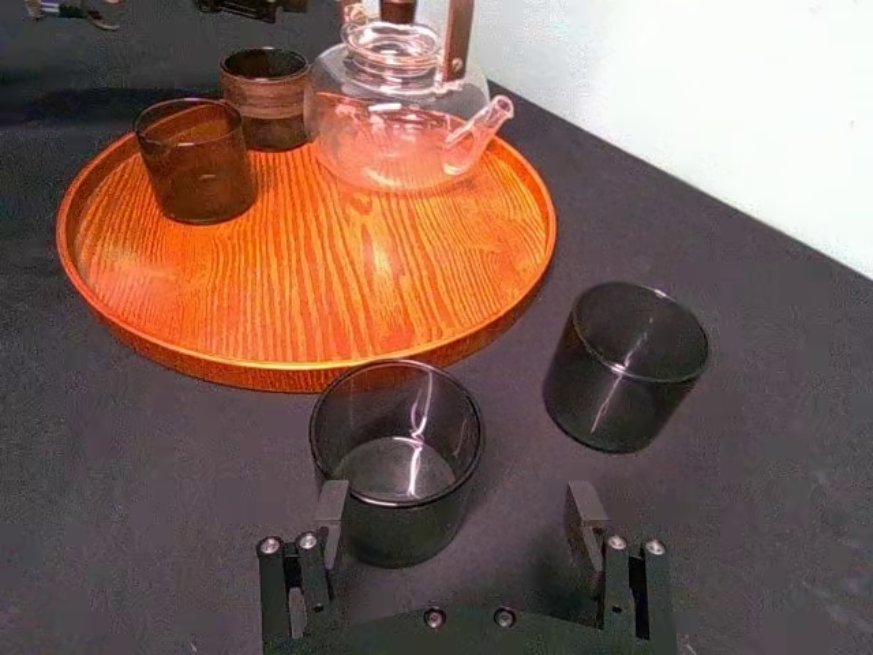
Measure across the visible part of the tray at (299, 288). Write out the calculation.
True size ≈ 28.6 cm
Opposite edges: (61, 261), (548, 266)
Apparent size = √((548 − 61)² + (266 − 261)²) = 487 px
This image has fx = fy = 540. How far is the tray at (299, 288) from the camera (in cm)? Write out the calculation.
Depth = focal length × true size / apparent size = 540 × 28.6 / 487 = 31.7 cm
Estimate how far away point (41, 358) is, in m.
0.278
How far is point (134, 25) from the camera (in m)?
0.616
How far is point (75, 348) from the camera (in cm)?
28.4
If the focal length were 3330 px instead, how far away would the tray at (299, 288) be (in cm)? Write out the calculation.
Depth = focal length × true size / apparent size = 3330 × 28.6 / 487 = 195.6 cm
